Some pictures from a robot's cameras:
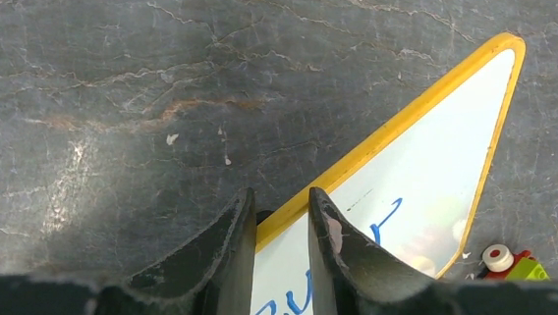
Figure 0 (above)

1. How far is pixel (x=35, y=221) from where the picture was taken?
It's about 31 cm away.
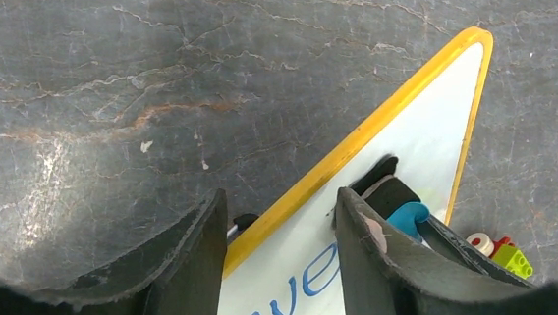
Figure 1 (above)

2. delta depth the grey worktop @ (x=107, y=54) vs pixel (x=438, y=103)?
The grey worktop @ (x=107, y=54) is 12 cm farther back.
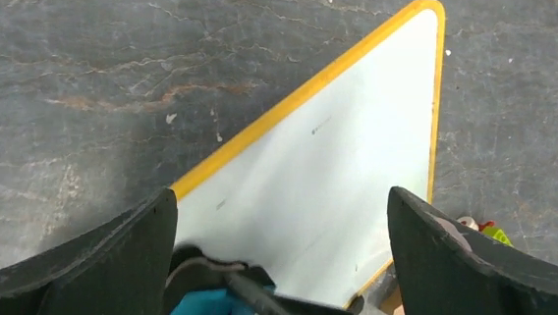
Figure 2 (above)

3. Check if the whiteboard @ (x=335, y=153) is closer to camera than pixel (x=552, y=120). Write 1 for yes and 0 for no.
1
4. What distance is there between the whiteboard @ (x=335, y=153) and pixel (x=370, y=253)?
Estimated: 16 cm.
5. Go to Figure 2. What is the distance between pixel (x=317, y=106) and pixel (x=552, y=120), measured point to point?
It comes to 47 cm.
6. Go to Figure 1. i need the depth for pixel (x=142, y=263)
It's roughly 8 cm from the lens.
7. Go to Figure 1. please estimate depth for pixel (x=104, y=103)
It's 31 cm away.
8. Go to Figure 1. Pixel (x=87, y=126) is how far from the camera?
Depth: 31 cm.
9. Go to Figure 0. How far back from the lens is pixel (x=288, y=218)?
I'd say 15 cm.
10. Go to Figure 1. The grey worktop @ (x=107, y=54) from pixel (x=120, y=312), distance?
Roughly 29 cm.
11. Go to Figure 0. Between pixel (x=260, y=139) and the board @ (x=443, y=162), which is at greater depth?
The farther one is pixel (x=260, y=139).
